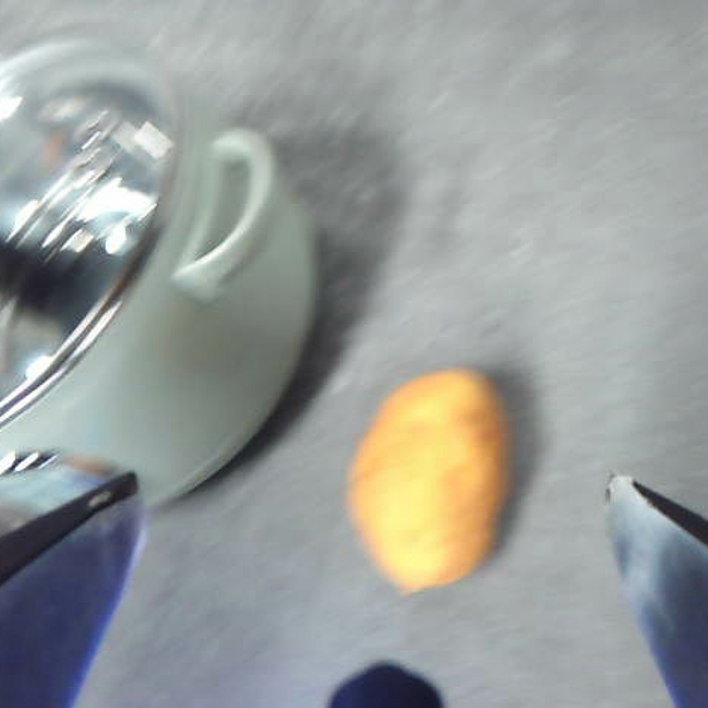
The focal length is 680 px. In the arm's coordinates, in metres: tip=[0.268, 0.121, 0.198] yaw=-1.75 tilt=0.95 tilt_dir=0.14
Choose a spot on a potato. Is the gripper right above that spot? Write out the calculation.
Potato: pixel (432, 474)
Going straight down, the gripper lands at: (545, 627)
Error right in the image ≈ -0.028 m
Error up in the image ≈ 0.051 m
Image right, in the arm's axes = (cos(yaw), sin(yaw)) = (cos(-1.75), sin(-1.75)) = (-0.178, -0.984)
Image up, in the arm's axes = (-sin(yaw), cos(yaw)) = (0.984, -0.178)
Move = error right · image right + error up · image up = -0.028 · (-0.178, -0.984) + 0.051 · (0.984, -0.178) = (0.055, 0.018) m
Goal = tip + move = (0.268, 0.121) + (0.055, 0.018) = (0.323, 0.139) m
Length of the move = √(0.055² + 0.018²) = 0.058 m
Lined up (within 0.02 m)? 0.058 ≥ 0.02, so no
